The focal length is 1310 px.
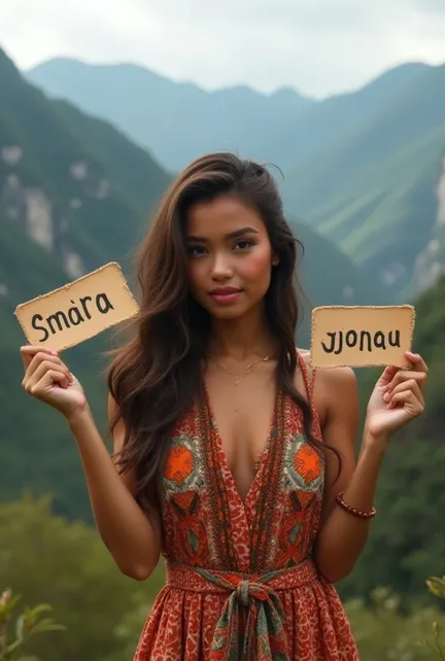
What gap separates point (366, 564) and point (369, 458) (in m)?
40.0

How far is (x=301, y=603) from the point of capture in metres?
3.25

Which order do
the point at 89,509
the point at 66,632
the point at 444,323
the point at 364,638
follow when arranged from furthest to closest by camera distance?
the point at 89,509
the point at 444,323
the point at 66,632
the point at 364,638

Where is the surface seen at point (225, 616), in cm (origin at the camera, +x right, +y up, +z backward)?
(1, -70, -320)

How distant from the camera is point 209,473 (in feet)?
10.6

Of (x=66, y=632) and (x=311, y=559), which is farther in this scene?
(x=66, y=632)

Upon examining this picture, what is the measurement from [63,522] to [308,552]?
36502 mm

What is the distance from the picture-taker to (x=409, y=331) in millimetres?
3361

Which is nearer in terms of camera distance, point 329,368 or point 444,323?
point 329,368

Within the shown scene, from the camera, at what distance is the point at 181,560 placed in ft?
10.9

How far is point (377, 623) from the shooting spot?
24.9 m

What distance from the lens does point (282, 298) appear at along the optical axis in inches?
137

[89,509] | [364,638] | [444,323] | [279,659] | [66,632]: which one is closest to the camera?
[279,659]

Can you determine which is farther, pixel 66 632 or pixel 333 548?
pixel 66 632

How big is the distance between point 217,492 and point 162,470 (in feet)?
0.49

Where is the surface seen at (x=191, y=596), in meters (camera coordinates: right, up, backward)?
(-0.08, -0.67, -3.26)

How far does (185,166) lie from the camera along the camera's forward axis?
344 cm

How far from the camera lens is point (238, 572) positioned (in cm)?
324

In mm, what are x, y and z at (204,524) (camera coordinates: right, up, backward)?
(-45, -480, -3228)

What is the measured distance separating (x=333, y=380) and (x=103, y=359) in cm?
78

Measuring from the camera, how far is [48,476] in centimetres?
7125

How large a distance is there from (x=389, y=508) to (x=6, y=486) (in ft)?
98.4

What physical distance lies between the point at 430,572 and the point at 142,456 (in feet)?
123
